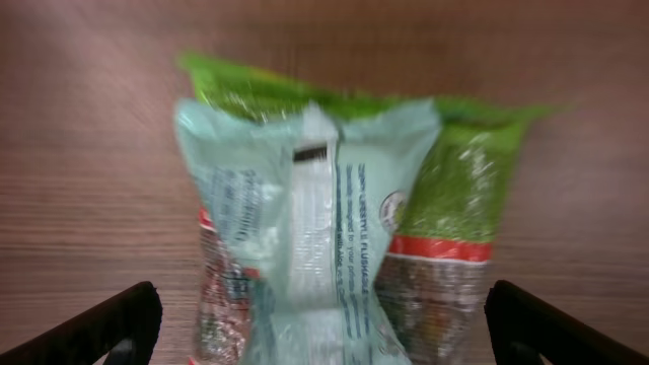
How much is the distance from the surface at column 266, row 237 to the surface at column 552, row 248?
Estimated: 152 millimetres.
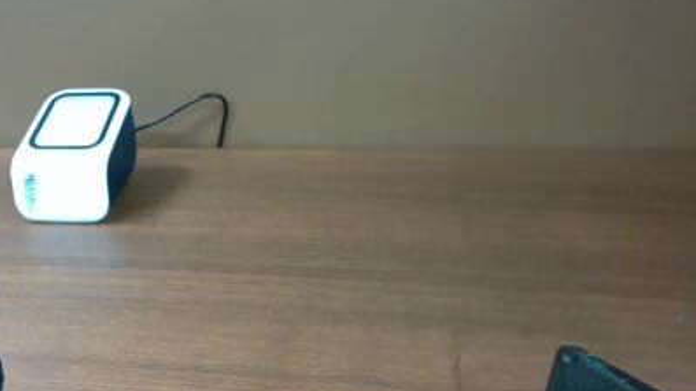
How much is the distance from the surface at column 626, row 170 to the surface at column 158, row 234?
Estimated: 446 millimetres.
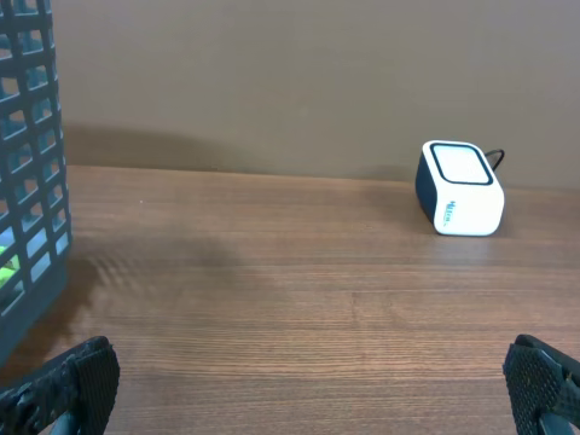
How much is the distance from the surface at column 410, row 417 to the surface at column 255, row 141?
Estimated: 449 millimetres.
